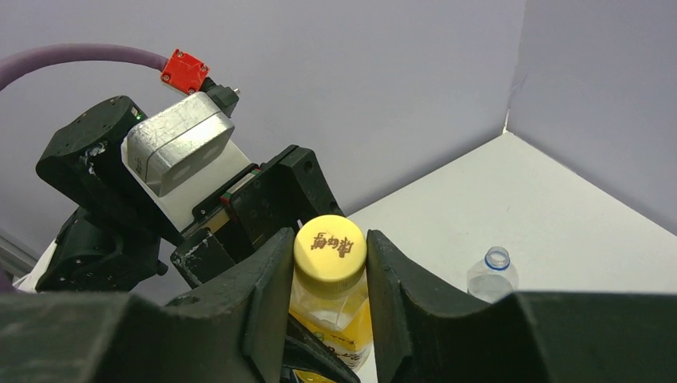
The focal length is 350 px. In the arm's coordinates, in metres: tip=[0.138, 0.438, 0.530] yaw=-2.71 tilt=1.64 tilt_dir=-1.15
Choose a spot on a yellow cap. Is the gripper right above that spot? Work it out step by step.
Yellow cap: pixel (330, 242)
Where the gripper would land: below the image
Error right in the image: about 0.003 m
Error up in the image: about -0.012 m, ignoring height (the point only appears above the landing spot because of the viewpoint)
Image right, in the arm's axes = (cos(yaw), sin(yaw)) = (cos(-2.71), sin(-2.71)) = (-0.908, -0.418)
Image up, in the arm's axes = (-sin(yaw), cos(yaw)) = (0.418, -0.908)
Move = error right * image right + error up * image up = 0.003 * (-0.908, -0.418) + (-0.012) * (0.418, -0.908) = (-0.008, 0.010) m
Target = tip + move = (0.138, 0.438) + (-0.008, 0.010) = (0.130, 0.448) m
Distance to move = sqrt((-0.008)^2 + 0.010^2) = 0.013 m
Lined up (within 0.02 m)? 0.013 < 0.02, so yes
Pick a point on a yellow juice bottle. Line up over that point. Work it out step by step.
Yellow juice bottle: pixel (330, 298)
Where the gripper would land: below the image
Error right in the image: about -0.001 m
Error up in the image: about -0.026 m, ignoring height (the point only appears above the landing spot because of the viewpoint)
Image right, in the arm's axes = (cos(yaw), sin(yaw)) = (cos(-2.71), sin(-2.71)) = (-0.908, -0.418)
Image up, in the arm's axes = (-sin(yaw), cos(yaw)) = (0.418, -0.908)
Move = error right * image right + error up * image up = -0.001 * (-0.908, -0.418) + (-0.026) * (0.418, -0.908) = (-0.010, 0.024) m
Target = tip + move = (0.138, 0.438) + (-0.010, 0.024) = (0.128, 0.462) m
Distance to move = sqrt((-0.010)^2 + 0.024^2) = 0.026 m
Lined up before moving (within 0.02 m)? 0.026 >= 0.02, so no
